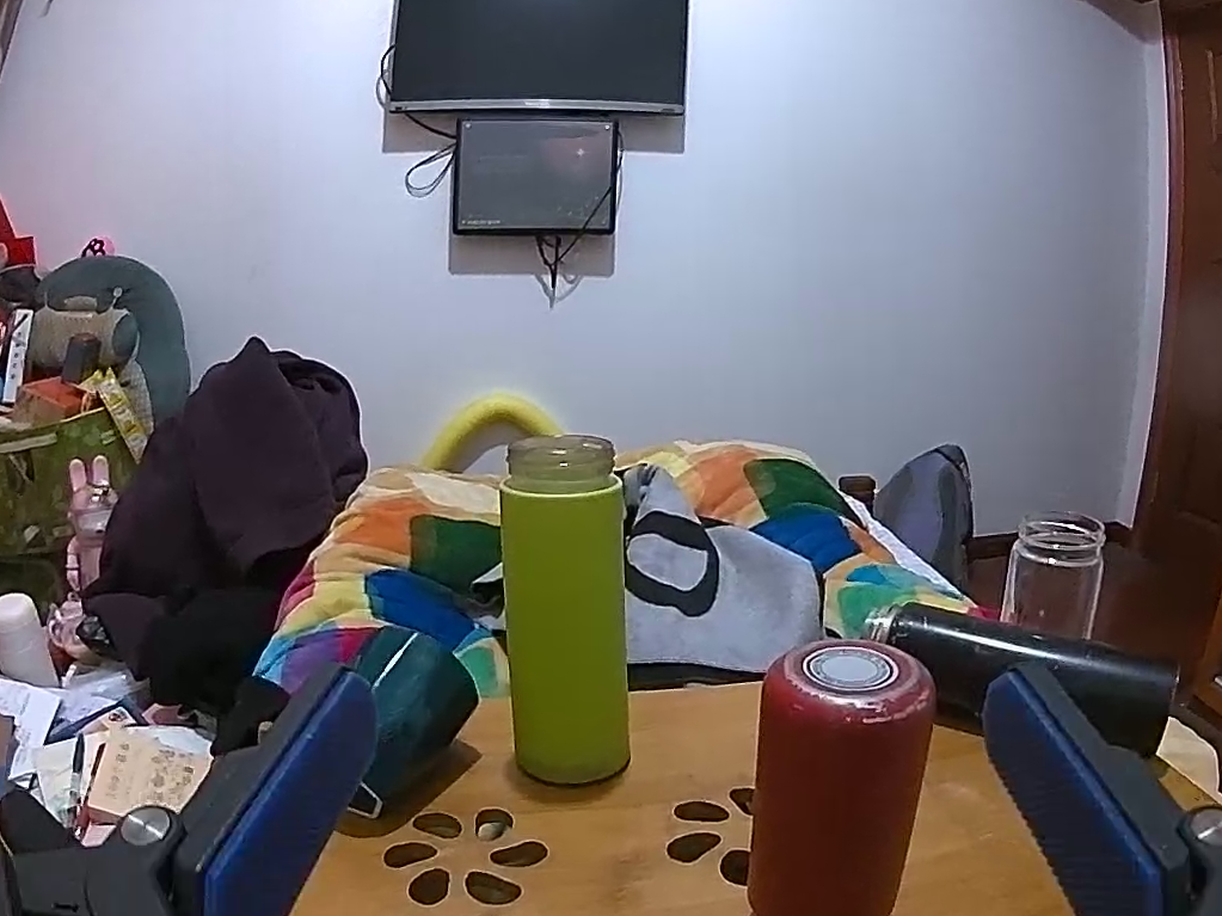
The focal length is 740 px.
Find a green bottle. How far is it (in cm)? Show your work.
Position in the image: (565, 625)
Edges: (505, 611), (624, 609)
Size in pixels = √((624 - 505)² + (611 - 609)²) = 119 px
Real size ≈ 6.0 cm
Distance from the camera = focal length × real size / size in pixels = 740 × 6.0 / 119 = 37.3 cm
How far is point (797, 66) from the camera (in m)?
1.767
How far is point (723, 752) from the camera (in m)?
0.402
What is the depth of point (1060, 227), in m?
2.064
